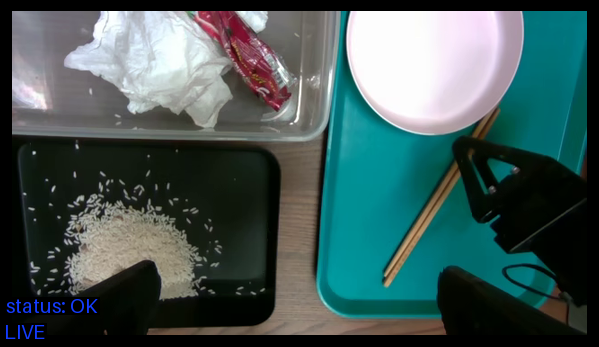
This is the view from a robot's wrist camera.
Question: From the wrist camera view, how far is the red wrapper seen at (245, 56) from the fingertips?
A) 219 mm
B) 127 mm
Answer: A) 219 mm

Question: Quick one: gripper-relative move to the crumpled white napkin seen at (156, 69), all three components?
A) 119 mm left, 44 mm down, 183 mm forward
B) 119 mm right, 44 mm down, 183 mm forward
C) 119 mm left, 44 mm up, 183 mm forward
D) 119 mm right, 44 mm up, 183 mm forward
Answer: C) 119 mm left, 44 mm up, 183 mm forward

